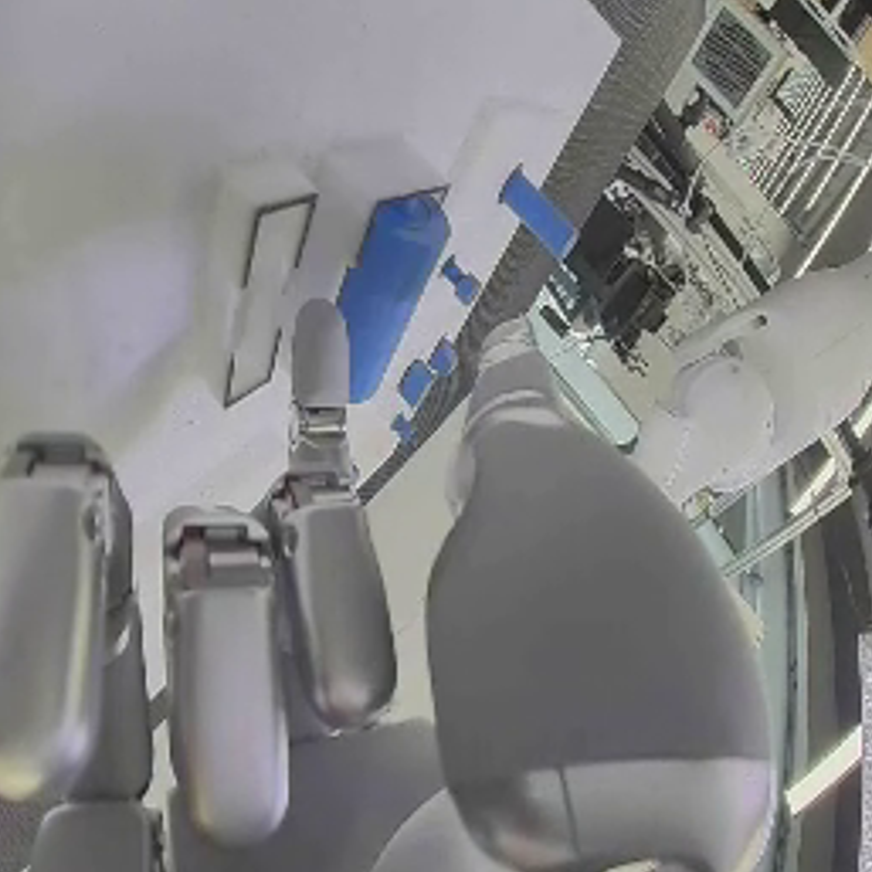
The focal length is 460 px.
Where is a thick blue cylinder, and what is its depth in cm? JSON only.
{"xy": [402, 245], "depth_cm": 12.2}
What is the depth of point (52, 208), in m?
0.062
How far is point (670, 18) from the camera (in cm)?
28.7
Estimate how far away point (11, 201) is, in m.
0.054
